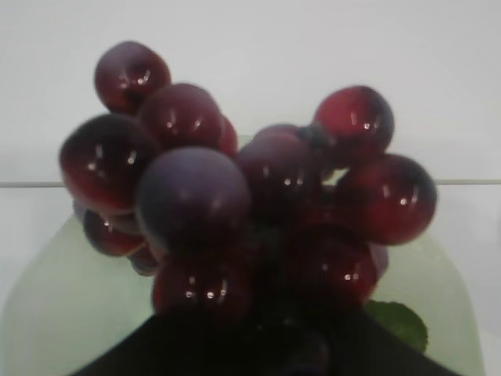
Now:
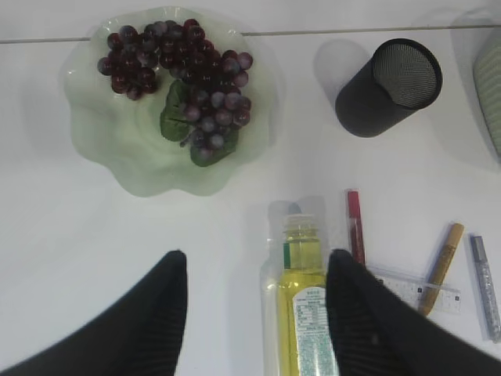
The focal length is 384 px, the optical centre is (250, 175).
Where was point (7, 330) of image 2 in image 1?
out of view
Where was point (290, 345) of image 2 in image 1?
out of view
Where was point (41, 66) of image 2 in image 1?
[9, 224]
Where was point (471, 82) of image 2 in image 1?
out of view
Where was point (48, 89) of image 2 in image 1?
[7, 269]
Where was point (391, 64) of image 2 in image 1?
out of view
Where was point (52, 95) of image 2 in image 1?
[11, 282]
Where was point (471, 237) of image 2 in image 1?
out of view
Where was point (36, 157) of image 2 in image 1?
out of view
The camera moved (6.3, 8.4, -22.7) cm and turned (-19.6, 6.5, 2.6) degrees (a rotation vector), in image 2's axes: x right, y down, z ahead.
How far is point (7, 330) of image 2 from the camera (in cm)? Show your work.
Match in image 1: out of view, so can't triangulate
Depth by eye ≈ 39.1 cm
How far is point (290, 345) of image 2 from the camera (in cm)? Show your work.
Match in image 1: out of view, so can't triangulate
Depth by eye ≈ 38.8 cm
